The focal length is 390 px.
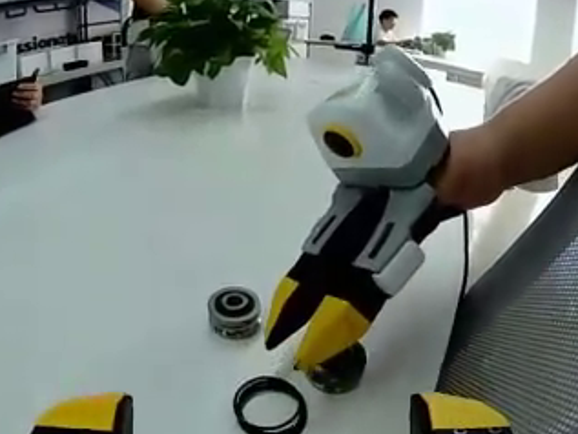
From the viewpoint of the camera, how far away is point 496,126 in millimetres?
251

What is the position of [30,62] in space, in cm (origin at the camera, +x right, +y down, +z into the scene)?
(-167.6, -100.8, 194.8)

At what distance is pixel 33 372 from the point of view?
0.748ft

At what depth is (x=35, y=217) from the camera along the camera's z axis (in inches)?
16.52

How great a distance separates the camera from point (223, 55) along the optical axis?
0.799m

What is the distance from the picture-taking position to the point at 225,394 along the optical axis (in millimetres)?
238

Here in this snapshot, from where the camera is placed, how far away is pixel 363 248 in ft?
0.818

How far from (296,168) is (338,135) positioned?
0.356 meters

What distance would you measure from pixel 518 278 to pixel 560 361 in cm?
10.8

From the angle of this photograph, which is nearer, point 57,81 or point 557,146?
point 557,146

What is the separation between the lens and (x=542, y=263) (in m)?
0.265

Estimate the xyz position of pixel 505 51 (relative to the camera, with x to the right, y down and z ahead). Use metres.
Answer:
(2.974, -2.276, 4.348)

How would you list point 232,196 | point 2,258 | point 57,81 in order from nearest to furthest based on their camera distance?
point 2,258, point 232,196, point 57,81

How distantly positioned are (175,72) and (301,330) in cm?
75.1

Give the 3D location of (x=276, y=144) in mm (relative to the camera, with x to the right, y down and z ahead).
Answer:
(-23, -128, 680)

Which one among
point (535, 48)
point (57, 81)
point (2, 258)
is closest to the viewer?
point (2, 258)

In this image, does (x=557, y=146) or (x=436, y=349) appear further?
(x=436, y=349)

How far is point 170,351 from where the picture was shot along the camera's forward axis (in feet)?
0.878

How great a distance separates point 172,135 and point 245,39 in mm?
288

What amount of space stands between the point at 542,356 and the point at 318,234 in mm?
186

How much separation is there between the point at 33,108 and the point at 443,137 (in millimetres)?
970

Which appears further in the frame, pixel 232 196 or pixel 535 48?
pixel 535 48

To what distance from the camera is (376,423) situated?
0.728 feet
